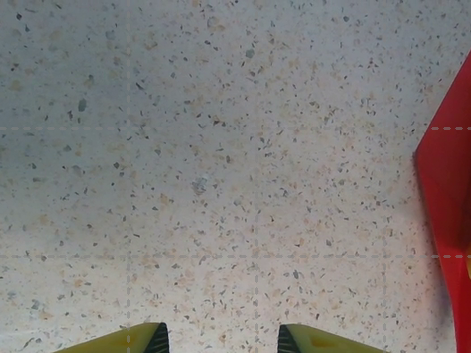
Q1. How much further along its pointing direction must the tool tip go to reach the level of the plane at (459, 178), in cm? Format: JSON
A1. {"result_cm": 14.6}

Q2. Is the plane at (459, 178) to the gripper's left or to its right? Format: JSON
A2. {"result": "right"}

